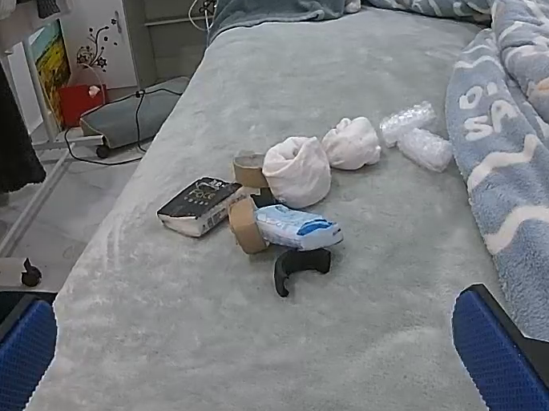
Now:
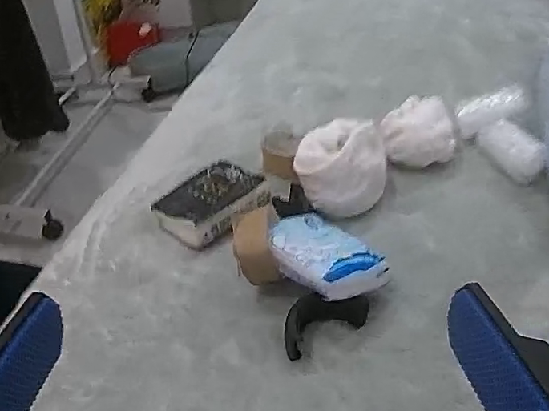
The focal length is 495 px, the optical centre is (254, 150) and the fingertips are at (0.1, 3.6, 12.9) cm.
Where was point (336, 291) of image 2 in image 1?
[307, 242]
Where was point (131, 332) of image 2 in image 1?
[161, 296]
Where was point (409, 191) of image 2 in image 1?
[349, 186]
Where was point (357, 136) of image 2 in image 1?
[306, 147]
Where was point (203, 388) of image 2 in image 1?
[223, 323]
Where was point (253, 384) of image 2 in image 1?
[258, 315]
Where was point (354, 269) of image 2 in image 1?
[317, 227]
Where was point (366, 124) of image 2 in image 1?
[312, 139]
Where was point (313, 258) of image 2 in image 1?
[288, 223]
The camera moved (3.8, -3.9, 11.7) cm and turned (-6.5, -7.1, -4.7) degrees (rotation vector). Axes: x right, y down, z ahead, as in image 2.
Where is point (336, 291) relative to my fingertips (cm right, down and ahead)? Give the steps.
In image 1: (307, 242)
Lens distortion: small
Corrected for the turn = (307, 242) rotated by (6.5, 7.1, 4.7) degrees = (363, 193)
Parallax in y = 193 - 291 = -98 px
Pixels from centre = 193 - 150 = 43 px
Depth = (focal length * move down - pixels from centre * move ahead) / parallax = (495 * (-3.9) - 43 * 11.7) / (-98) = (-1930.5 - 503.1) / (-98) = -2433.6 / (-98) = 24.8 cm
Right of the camera ~ 4.3 cm
Down from the camera ~ 7.3 cm
Offset = (right, down, depth) - fingertips = (4.3, 7.3, 24.8) - (0.1, 3.6, 12.9) = (4.2, 3.7, 11.9) cm
If I closed now, would that point be between the fingertips? no
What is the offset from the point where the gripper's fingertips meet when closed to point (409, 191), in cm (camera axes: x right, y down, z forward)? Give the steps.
In image 1: (349, 186)
Lens distortion: small
Corrected for the turn = (349, 186) rotated by (6.5, 7.1, 4.7) degrees = (413, 140)
Parallax in y = 140 - 191 = -51 px
Pixels from centre = 140 - 150 = -10 px
Depth = (focal length * move down - pixels from centre * move ahead) / parallax = (495 * (-3.9) - (-10) * 11.7) / (-51) = (-1930.5 - (-117)) / (-51) = -1813.5 / (-51) = 35.6 cm
Right of the camera ~ 11.5 cm
Down from the camera ~ 3.1 cm
Offset = (right, down, depth) - fingertips = (11.5, 3.1, 35.6) - (0.1, 3.6, 12.9) = (11.4, -0.5, 22.7) cm
If I closed now, would that point be between the fingertips? no
